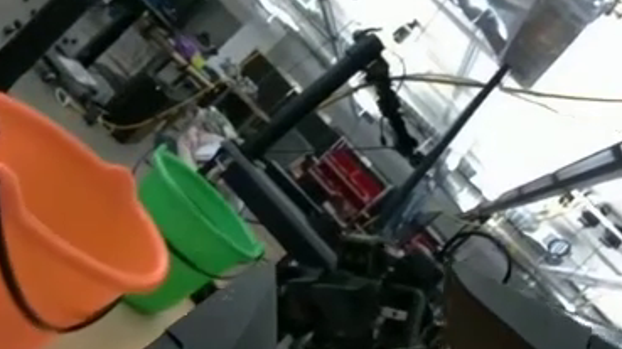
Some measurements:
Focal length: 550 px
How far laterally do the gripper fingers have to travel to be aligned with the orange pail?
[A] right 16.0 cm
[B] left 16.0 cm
B
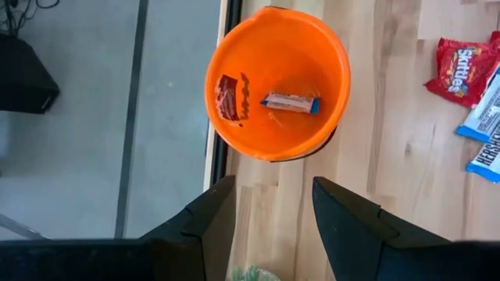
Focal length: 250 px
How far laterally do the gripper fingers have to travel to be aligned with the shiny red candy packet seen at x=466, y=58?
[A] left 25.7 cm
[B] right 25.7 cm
B
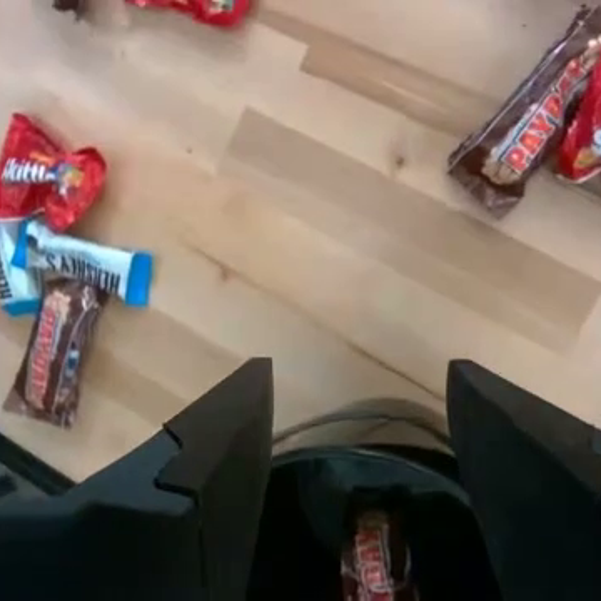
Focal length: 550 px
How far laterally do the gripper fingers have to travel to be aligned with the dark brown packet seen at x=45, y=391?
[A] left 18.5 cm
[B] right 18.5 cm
A
